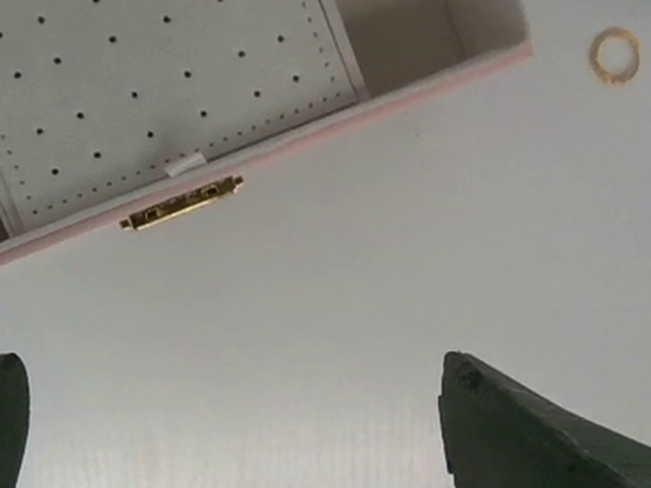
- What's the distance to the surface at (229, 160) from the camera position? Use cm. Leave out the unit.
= 21.4
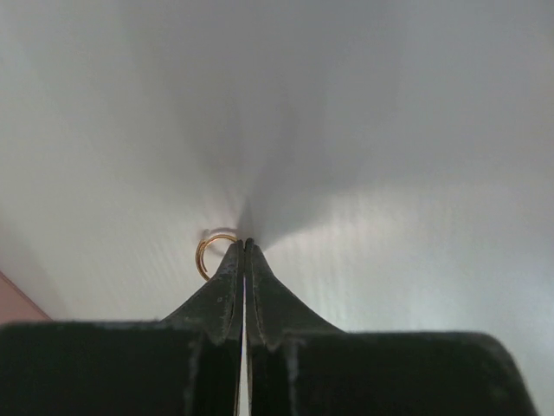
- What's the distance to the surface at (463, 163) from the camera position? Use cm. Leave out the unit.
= 12.5
